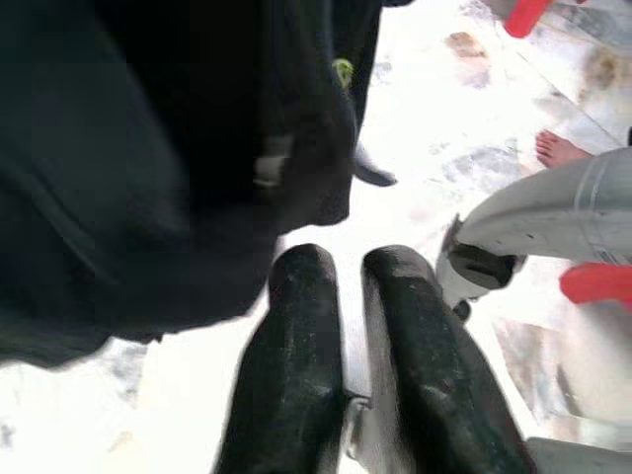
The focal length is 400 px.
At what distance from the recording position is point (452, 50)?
1.062 m

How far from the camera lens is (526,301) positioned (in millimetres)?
812

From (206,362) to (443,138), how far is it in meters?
0.726

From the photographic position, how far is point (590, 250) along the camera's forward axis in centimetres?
32.6

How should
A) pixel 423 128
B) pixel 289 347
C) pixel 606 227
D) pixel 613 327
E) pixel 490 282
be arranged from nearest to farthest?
pixel 289 347, pixel 606 227, pixel 490 282, pixel 613 327, pixel 423 128

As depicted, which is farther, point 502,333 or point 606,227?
point 502,333

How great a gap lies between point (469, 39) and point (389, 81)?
287mm

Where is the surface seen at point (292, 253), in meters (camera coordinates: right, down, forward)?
(-0.006, 0.003, 0.085)

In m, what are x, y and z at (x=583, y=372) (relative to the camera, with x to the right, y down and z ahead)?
(0.512, 0.264, 0.777)

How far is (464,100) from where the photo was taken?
101.0cm

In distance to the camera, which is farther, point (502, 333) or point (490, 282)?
point (502, 333)

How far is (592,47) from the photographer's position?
1125 millimetres

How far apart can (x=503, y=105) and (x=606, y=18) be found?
20.03 inches

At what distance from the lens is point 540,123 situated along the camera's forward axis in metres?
1.005

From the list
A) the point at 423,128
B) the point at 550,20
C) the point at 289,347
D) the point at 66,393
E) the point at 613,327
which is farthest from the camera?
the point at 550,20

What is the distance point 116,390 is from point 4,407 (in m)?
0.175

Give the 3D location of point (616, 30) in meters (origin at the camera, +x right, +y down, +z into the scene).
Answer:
(0.860, -0.604, 1.160)

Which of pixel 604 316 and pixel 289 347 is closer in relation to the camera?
pixel 289 347

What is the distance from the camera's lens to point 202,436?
682 mm

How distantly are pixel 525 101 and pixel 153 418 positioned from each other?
1.110 m

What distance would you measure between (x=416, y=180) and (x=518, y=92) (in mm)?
411

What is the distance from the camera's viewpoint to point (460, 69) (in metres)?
1.043

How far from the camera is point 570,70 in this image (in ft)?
3.559
